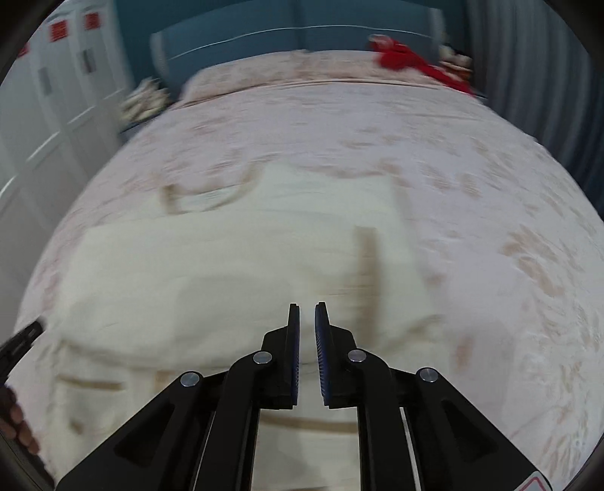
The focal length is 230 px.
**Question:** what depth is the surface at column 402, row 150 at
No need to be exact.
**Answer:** Maybe 0.40 metres.

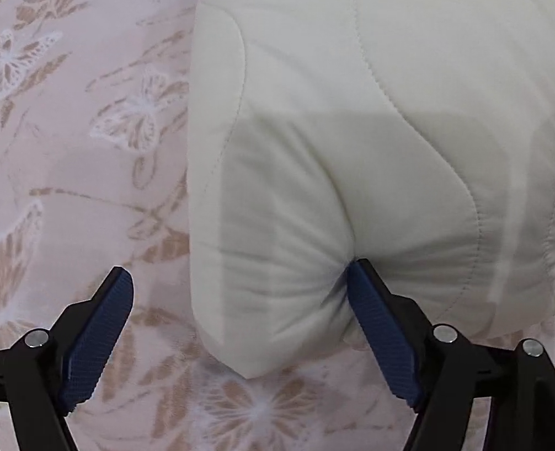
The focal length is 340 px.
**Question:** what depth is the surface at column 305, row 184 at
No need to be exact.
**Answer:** Maybe 0.10 metres.

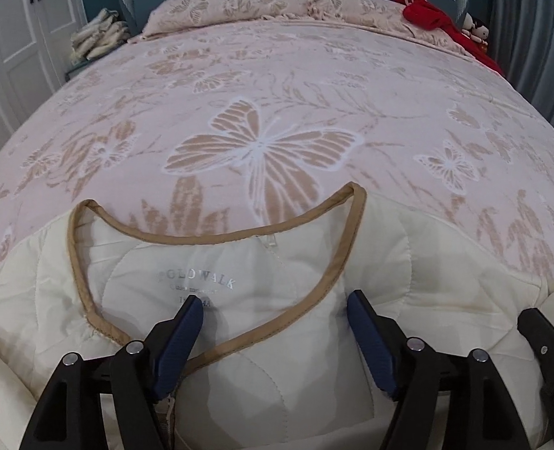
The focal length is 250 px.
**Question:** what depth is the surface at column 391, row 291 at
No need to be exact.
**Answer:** Maybe 0.10 metres.

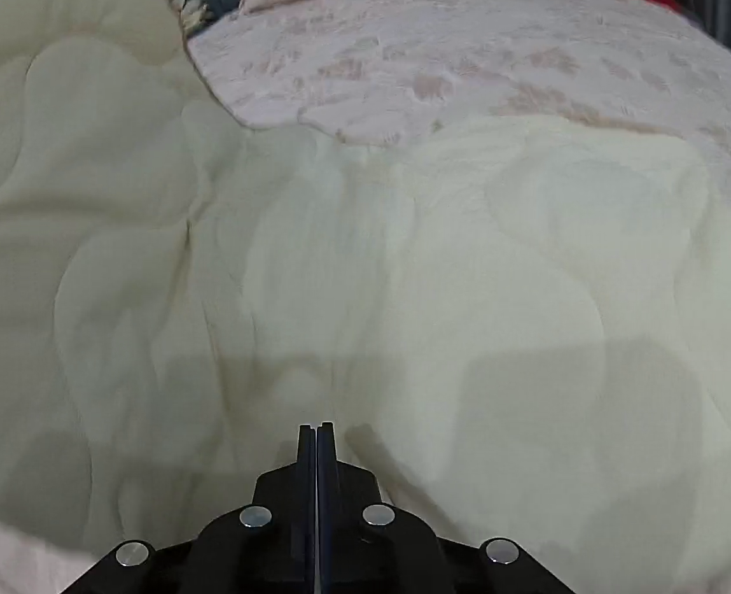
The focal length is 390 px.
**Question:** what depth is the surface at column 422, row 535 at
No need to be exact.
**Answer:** Maybe 0.07 metres.

